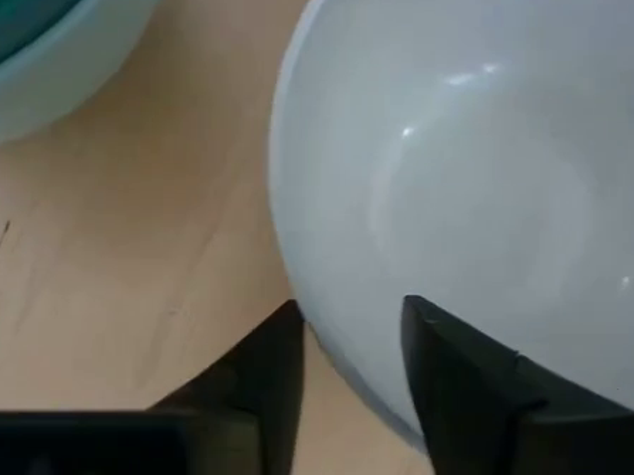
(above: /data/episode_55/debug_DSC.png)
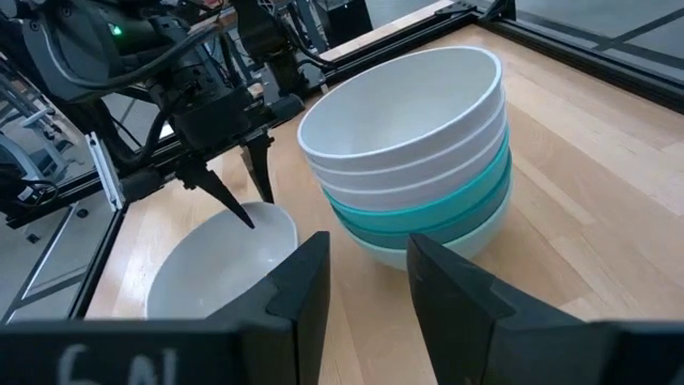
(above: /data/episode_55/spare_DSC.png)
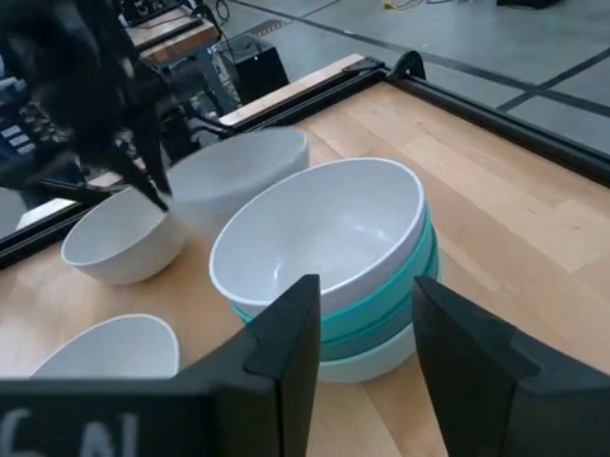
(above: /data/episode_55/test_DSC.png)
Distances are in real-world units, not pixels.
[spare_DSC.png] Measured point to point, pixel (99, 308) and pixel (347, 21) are 265.0 centimetres apart.
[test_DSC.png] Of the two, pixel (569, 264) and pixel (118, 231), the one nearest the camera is pixel (569, 264).
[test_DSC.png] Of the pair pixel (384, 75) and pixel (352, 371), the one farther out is pixel (384, 75).
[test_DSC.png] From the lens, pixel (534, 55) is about 256.6 centimetres away.
